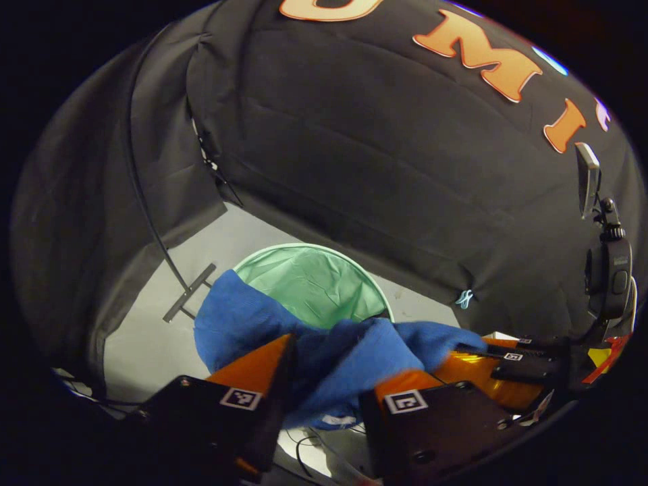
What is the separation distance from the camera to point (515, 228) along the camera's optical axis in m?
0.583

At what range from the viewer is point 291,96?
0.480m

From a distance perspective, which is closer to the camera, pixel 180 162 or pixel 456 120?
pixel 456 120

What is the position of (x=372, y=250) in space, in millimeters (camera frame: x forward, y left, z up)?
(913, -208, -38)

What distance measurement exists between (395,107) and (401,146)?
0.450ft

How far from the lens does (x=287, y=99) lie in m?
0.492

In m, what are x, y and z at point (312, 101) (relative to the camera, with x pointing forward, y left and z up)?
(0.486, 0.037, 0.453)

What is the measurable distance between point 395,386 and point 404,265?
91.1cm

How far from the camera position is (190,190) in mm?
730

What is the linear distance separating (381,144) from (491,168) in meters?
0.366

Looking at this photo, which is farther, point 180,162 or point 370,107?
point 180,162

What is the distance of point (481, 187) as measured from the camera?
0.544m

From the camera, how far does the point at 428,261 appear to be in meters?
0.864

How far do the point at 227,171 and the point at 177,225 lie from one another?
330 millimetres

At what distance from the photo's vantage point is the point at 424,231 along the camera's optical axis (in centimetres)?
74.8

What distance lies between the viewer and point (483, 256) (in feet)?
2.428

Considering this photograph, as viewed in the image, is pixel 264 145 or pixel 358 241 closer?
pixel 264 145

